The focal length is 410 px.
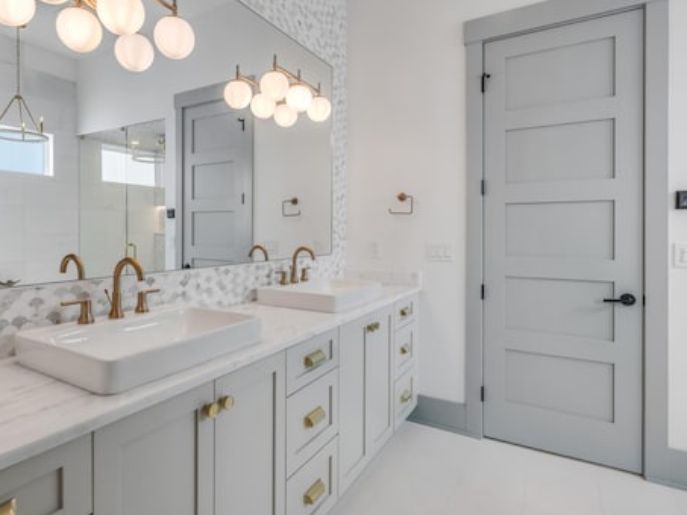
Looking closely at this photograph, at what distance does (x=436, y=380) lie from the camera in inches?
107

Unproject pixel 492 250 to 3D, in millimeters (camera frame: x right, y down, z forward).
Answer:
(862, -48, 2549)

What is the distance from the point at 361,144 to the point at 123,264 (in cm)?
197

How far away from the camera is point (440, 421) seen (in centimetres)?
271

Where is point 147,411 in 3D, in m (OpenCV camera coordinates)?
(-0.44, 0.34, 0.88)

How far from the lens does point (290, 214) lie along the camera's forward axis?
2.37 metres

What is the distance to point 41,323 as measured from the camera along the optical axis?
115cm

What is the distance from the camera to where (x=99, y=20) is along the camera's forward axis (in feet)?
4.20

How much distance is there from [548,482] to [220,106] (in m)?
2.43

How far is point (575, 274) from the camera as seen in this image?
2375 mm

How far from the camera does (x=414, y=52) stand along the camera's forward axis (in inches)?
105

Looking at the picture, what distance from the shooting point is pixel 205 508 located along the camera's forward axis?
106 cm

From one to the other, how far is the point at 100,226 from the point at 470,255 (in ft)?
6.63

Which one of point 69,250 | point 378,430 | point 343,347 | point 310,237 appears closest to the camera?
point 69,250

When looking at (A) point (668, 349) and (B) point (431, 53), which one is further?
(B) point (431, 53)

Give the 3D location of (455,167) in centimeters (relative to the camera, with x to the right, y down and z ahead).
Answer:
(68, -56, 260)

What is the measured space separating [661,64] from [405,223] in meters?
1.48

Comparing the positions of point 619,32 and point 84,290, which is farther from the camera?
point 619,32

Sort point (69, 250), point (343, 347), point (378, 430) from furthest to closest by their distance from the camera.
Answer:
point (378, 430) → point (343, 347) → point (69, 250)

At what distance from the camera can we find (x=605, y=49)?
2.27 meters

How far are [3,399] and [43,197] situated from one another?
0.64 metres

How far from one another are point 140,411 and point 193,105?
134 centimetres

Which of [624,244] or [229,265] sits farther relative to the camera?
[624,244]
